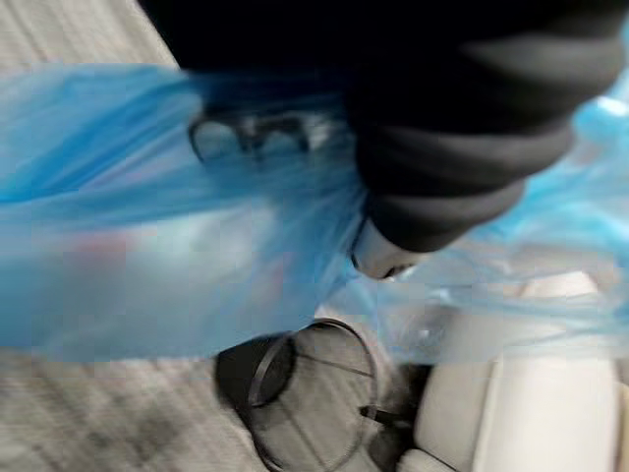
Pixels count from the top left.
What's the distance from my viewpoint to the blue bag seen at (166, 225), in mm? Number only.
100
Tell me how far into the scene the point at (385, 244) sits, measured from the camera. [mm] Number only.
78
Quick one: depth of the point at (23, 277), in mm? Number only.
104
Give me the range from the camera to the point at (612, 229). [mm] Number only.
136
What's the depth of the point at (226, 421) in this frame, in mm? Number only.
600
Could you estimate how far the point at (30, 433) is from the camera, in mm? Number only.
422
